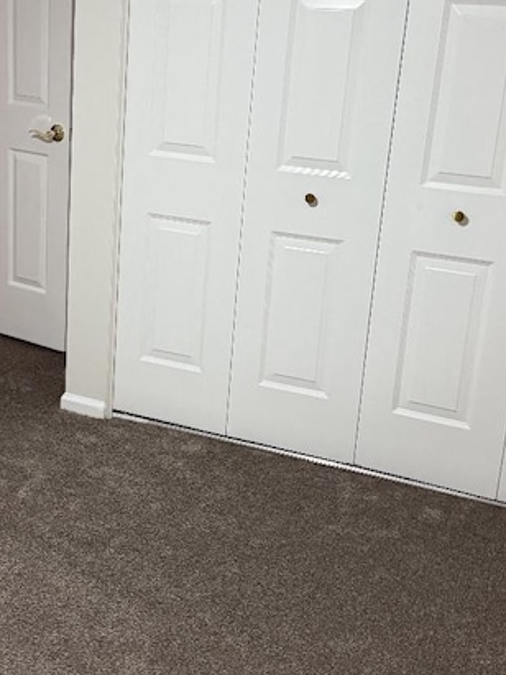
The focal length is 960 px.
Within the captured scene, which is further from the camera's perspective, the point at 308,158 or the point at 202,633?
the point at 308,158

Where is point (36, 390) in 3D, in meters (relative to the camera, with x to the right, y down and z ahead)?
(-0.81, 0.20, 3.55)

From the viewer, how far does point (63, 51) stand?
136 inches

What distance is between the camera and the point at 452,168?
9.23ft

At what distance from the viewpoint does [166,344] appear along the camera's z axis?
328cm

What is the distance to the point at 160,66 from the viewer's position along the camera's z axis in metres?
2.97

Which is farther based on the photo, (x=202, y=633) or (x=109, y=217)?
(x=109, y=217)

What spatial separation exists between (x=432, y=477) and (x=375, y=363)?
1.33 ft

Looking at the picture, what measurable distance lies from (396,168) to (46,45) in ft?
4.82

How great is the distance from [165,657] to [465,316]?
53.0 inches

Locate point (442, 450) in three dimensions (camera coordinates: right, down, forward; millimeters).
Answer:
(587, 349, 3090)

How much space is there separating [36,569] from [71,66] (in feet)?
5.99

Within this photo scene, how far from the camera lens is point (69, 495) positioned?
289 cm

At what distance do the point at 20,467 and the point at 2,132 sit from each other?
1.41 m

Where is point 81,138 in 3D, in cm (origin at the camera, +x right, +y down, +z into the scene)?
(-57, -66, 311)

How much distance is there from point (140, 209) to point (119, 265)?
0.70 ft

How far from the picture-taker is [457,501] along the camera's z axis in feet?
10.1

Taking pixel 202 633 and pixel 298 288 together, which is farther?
pixel 298 288

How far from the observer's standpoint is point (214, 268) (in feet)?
10.3

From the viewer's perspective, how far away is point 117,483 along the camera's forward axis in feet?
9.79

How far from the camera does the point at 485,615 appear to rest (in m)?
2.54
